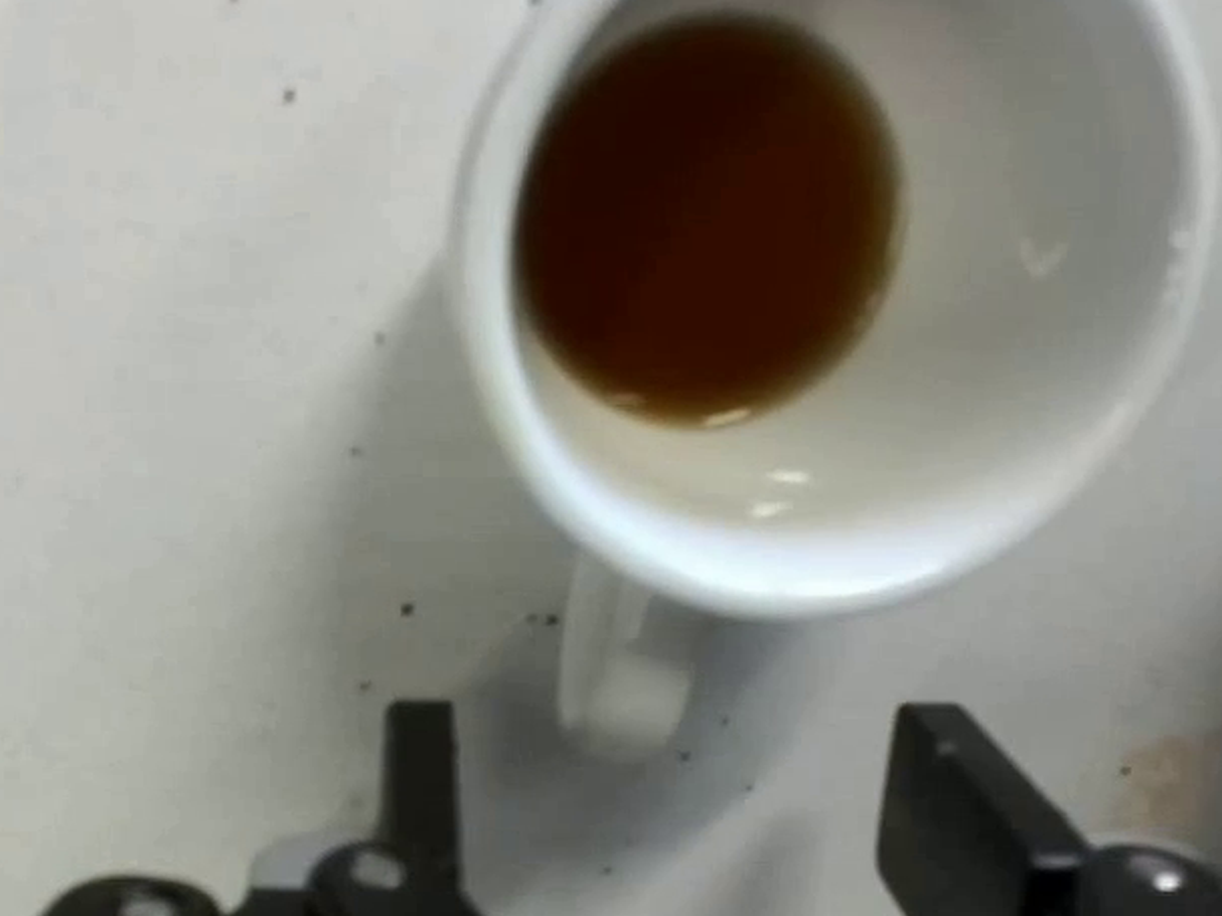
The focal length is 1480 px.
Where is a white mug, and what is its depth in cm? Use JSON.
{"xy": [788, 516], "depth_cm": 14.2}
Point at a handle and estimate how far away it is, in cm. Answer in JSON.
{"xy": [627, 631], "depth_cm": 14.2}
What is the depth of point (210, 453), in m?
0.168
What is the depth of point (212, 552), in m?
0.172
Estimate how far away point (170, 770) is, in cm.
18.1
